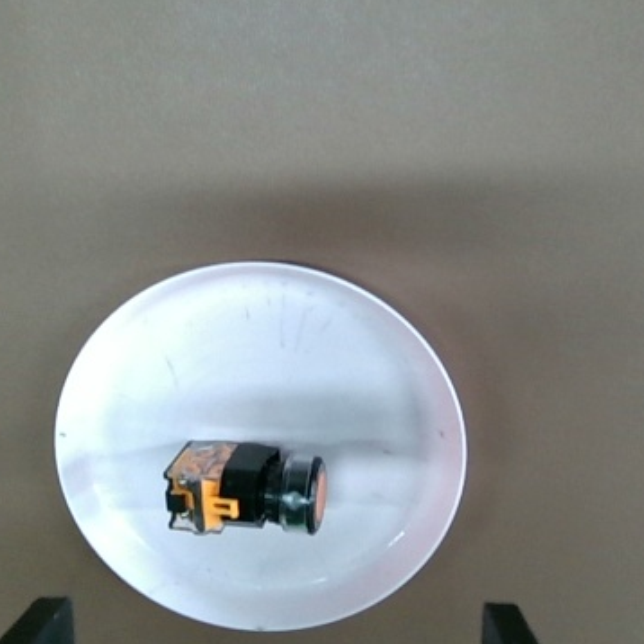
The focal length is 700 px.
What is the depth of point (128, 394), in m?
0.321
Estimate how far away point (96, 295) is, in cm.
30.7
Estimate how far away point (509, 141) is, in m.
0.284
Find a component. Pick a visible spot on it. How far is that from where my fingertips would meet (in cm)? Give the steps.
Where the fingertips would meet: pixel (284, 620), depth ≈ 16.4 cm
Component: pixel (223, 481), depth ≈ 30.0 cm
Ahead = object depth - fingertip depth = 30.0 - 16.4 = 13.6 cm
Right of the fingertips ≈ -3.5 cm
Down from the fingertips ≈ -1.0 cm
Distance = sqrt(ahead^2 + right^2 + down^2) = sqrt(13.6^2 + (-3.5)^2 + (-1.0)^2) = 14.1 cm
